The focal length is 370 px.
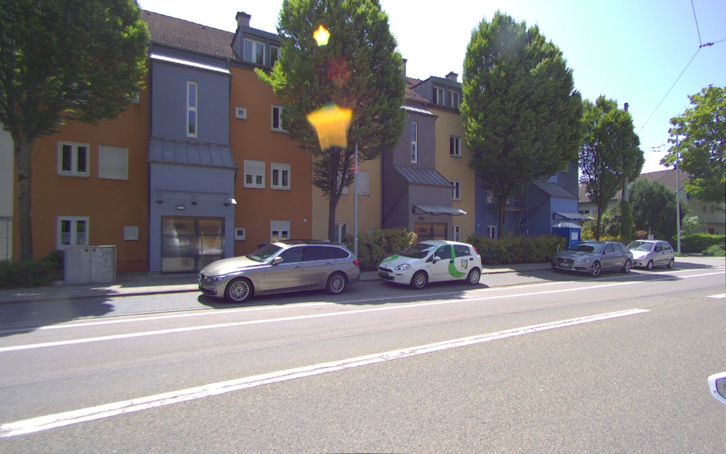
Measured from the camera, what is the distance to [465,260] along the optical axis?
43.5 feet

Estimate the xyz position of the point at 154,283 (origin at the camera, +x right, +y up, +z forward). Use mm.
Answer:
(-6142, -1504, 10814)

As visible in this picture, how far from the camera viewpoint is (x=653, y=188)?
1308 inches

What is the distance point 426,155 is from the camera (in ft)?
69.4

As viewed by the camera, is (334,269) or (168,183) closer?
(334,269)

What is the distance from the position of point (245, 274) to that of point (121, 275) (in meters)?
5.89

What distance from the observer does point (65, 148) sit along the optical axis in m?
14.0

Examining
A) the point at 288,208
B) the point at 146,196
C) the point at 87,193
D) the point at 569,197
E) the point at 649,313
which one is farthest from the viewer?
the point at 569,197

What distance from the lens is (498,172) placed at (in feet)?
69.1

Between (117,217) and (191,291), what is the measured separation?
724cm

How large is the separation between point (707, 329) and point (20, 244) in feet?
54.5

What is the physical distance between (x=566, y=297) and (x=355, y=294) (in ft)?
17.9

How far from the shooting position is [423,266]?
40.2 feet

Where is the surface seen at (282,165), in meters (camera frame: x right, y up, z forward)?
(-4.08, 3.04, 18.22)

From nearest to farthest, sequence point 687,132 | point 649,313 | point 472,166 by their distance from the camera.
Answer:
1. point 649,313
2. point 472,166
3. point 687,132

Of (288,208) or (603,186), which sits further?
(603,186)

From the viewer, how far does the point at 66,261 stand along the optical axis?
1056 centimetres

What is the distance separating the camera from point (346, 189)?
19901mm

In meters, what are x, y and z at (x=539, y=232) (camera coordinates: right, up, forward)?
(9.99, -0.15, 21.42)

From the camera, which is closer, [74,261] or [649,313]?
[649,313]

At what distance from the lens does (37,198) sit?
1366cm

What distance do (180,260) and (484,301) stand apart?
1093 cm

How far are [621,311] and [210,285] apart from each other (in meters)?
8.82
